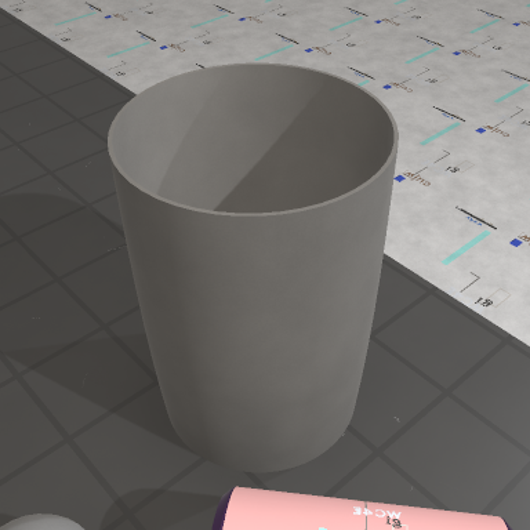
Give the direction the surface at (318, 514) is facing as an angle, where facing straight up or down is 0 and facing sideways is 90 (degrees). 23
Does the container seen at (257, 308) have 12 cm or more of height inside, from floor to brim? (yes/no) yes
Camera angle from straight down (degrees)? 48
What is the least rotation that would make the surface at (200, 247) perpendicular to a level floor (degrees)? 0
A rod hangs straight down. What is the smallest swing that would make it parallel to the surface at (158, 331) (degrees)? 2
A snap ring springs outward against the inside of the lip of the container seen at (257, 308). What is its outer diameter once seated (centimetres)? 12
